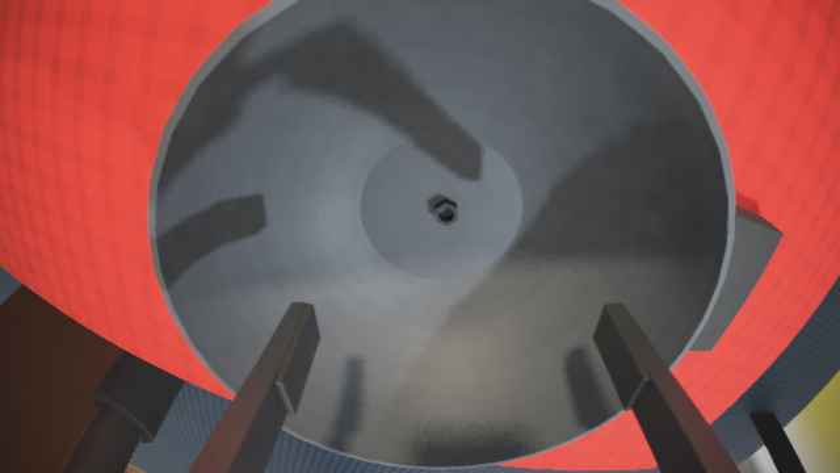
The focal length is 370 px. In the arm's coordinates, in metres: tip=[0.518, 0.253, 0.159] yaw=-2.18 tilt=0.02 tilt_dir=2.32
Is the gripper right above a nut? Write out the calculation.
Nut: at (449, 218)
Going straight down, the gripper lands at: (452, 221)
Offset right in the image ≈ -0.002 m
Offset up in the image ≈ 0.002 m
Image right, in the arm's axes = (cos(yaw), sin(yaw)) = (cos(-2.18), sin(-2.18)) = (-0.572, -0.820)
Image up, in the arm's axes = (-sin(yaw), cos(yaw)) = (0.820, -0.572)
Move = offset right × image right + offset up × image up = -0.002 × (-0.572, -0.820) + 0.002 × (0.820, -0.572) = (0.003, 0.000) m
Goal = tip + move = (0.518, 0.253) + (0.003, 0.000) = (0.521, 0.253) m
Length of the move = √(0.003² + 0.000²) = 0.003 m
Lined up (within 0.02 m)? 0.003 < 0.02, so yes
